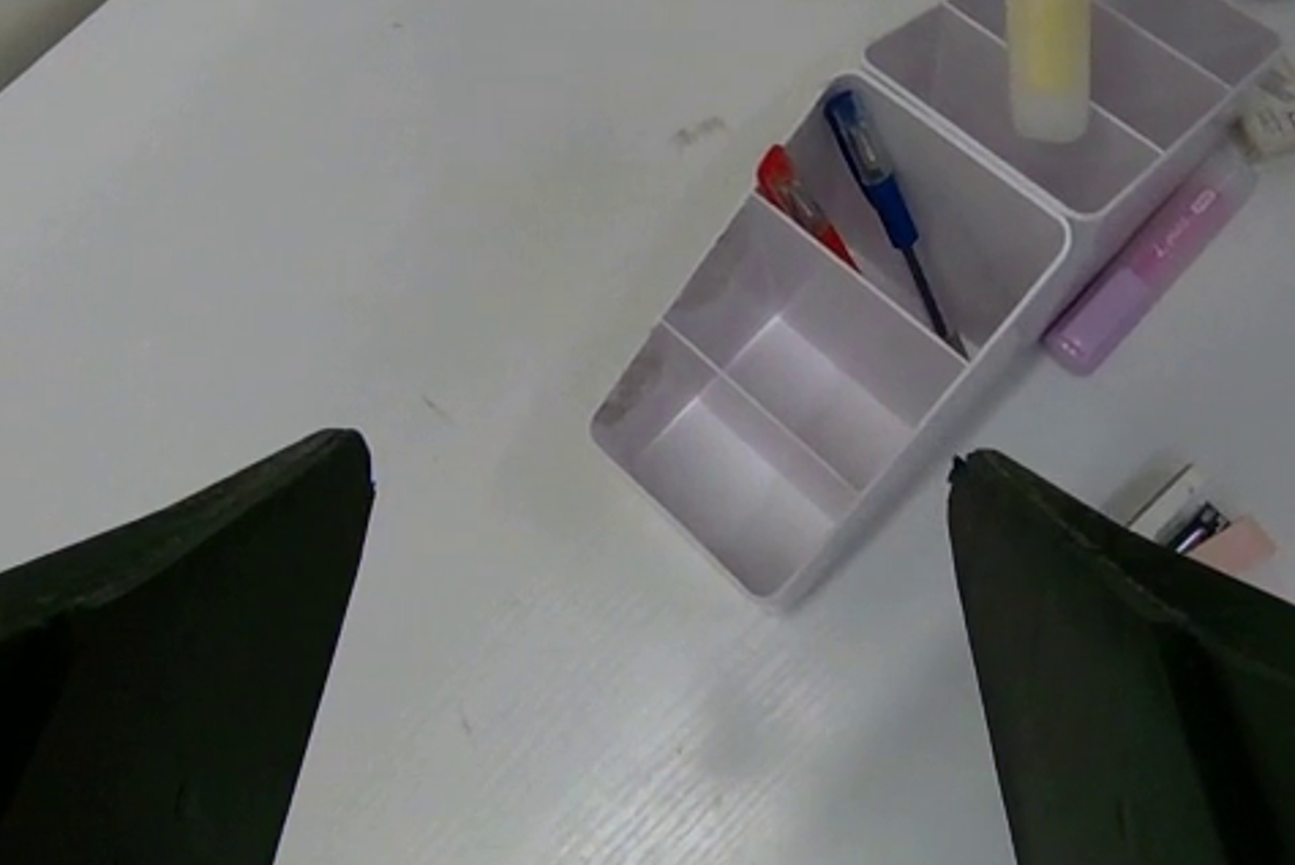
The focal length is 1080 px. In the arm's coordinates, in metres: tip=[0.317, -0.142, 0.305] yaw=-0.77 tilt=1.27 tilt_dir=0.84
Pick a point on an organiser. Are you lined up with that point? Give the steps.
Organiser: at (751, 487)
Spot straight below the gripper: (784, 668)
Error right in the image ≈ -0.012 m
Error up in the image ≈ 0.071 m
Image right, in the arm's axes = (cos(yaw), sin(yaw)) = (cos(-0.77), sin(-0.77)) = (0.718, -0.696)
Image up, in the arm's axes = (-sin(yaw), cos(yaw)) = (0.696, 0.718)
Move = error right × image right + error up × image up = -0.012 × (0.718, -0.696) + 0.071 × (0.696, 0.718) = (0.041, 0.059) m
Goal = tip + move = (0.317, -0.142) + (0.041, 0.059) = (0.358, -0.083) m
Distance to move = √(0.041² + 0.059²) = 0.072 m
Lined up (within 0.02 m)? 0.072 ≥ 0.02, so no
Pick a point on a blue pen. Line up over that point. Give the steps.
Blue pen: at (879, 206)
Spot straight below the gripper: (784, 668)
Error right in the image ≈ 0.043 m
Error up in the image ≈ 0.146 m
Image right, in the arm's axes = (cos(yaw), sin(yaw)) = (cos(-0.77), sin(-0.77)) = (0.718, -0.696)
Image up, in the arm's axes = (-sin(yaw), cos(yaw)) = (0.696, 0.718)
Move = error right × image right + error up × image up = 0.043 × (0.718, -0.696) + 0.146 × (0.696, 0.718) = (0.132, 0.075) m
Goal = tip + move = (0.317, -0.142) + (0.132, 0.075) = (0.449, -0.067) m
Distance to move = √(0.132² + 0.075²) = 0.152 m
Lined up already (within 0.02 m)? 0.152 ≥ 0.02, so no
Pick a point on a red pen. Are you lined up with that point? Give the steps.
Red pen: at (800, 197)
Spot straight below the gripper: (784, 668)
Error right in the image ≈ 0.016 m
Error up in the image ≈ 0.140 m
Image right, in the arm's axes = (cos(yaw), sin(yaw)) = (cos(-0.77), sin(-0.77)) = (0.718, -0.696)
Image up, in the arm's axes = (-sin(yaw), cos(yaw)) = (0.696, 0.718)
Move = error right × image right + error up × image up = 0.016 × (0.718, -0.696) + 0.140 × (0.696, 0.718) = (0.109, 0.089) m
Goal = tip + move = (0.317, -0.142) + (0.109, 0.089) = (0.426, -0.053) m
Distance to move = √(0.109² + 0.089²) = 0.141 m
Lined up (within 0.02 m)? 0.141 ≥ 0.02, so no
